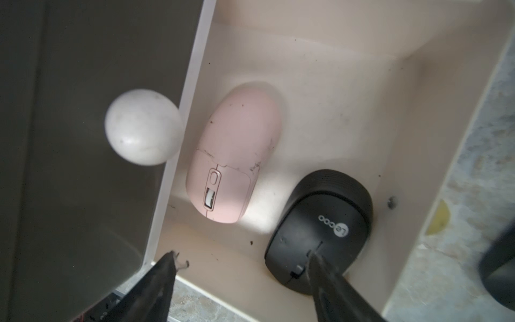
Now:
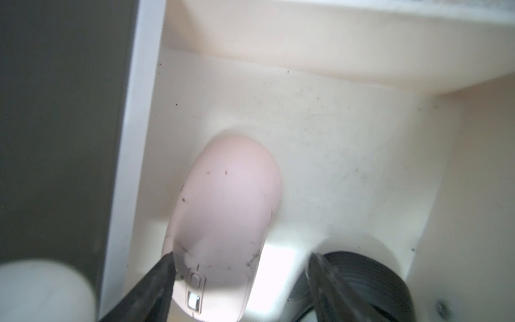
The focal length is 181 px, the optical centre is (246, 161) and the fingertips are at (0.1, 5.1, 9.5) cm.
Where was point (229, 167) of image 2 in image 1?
[245, 103]
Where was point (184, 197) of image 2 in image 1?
[212, 120]
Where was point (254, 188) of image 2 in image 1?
[262, 120]
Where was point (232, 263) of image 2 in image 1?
[240, 166]
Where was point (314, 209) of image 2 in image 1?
[307, 143]
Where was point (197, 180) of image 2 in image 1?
[222, 110]
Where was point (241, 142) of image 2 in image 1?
[256, 91]
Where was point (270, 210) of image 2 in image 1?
[271, 137]
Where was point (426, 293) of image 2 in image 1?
[381, 197]
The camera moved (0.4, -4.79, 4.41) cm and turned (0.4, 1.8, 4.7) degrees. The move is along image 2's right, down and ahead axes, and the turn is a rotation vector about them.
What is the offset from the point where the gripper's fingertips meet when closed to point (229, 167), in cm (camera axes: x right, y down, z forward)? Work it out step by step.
In image 1: (245, 103)
Lens distortion: small, but non-square pixels can throw off triangulation
Depth ≈ 9.8 cm
Right of the camera = (x - centre x) · depth / focal length = (229 - 246) · 9.8 / 181 = -0.9 cm
Down from the camera = (y - centre y) · depth / focal length = (167 - 161) · 9.8 / 181 = 0.3 cm
Offset = (right, down, depth) - fingertips = (-0.9, 0.3, 9.8) - (0.1, 5.1, 9.5) = (-1.0, -4.8, 0.3) cm
Would the fingertips close on that exact spot? no
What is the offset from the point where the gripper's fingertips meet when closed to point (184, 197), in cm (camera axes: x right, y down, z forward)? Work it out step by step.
In image 1: (212, 120)
Lens distortion: small, but non-square pixels can throw off triangulation
Depth ≈ 9.8 cm
Right of the camera ≈ -3.3 cm
Down from the camera ≈ 1.8 cm
Offset = (right, down, depth) - fingertips = (-3.3, 1.8, 9.8) - (0.1, 5.1, 9.5) = (-3.4, -3.3, 0.3) cm
Would the fingertips close on that exact spot? no
